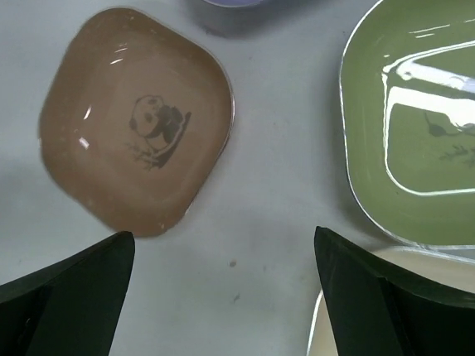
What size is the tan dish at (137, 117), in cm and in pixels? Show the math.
Real size ~ 14.4 cm
Opposite edges: (83, 205), (182, 36)
Size in pixels = sqrt((182 - 83)**2 + (205 - 36)**2) = 196 px
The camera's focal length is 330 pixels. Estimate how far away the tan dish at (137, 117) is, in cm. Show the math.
Distance = focal length * real size / size in pixels = 330 * 14.4 / 196 = 24.2 cm
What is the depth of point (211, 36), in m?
0.24
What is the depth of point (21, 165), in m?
0.30
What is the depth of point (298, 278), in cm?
23.4
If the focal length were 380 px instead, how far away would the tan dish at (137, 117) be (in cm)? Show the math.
Distance = focal length * real size / size in pixels = 380 * 14.4 / 196 = 27.9 cm
